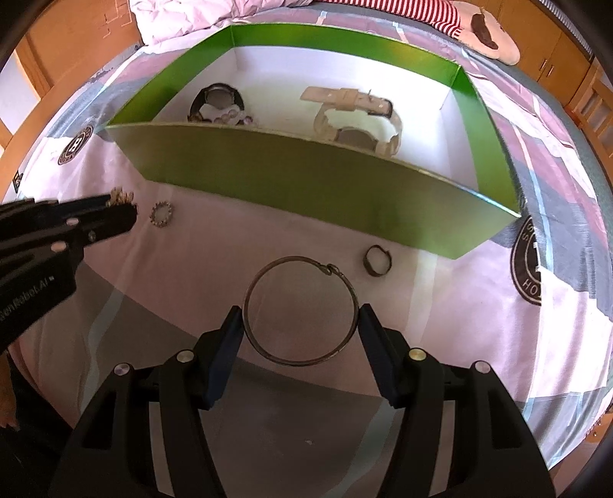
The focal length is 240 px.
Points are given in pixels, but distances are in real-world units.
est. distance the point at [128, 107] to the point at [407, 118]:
26 cm.
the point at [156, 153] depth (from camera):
13 cm.
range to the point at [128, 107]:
12 cm.
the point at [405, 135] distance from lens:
19 cm.
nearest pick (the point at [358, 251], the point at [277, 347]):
The point at [277, 347].
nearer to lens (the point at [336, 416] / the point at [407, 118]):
The point at [336, 416].
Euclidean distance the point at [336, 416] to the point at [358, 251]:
11 cm.
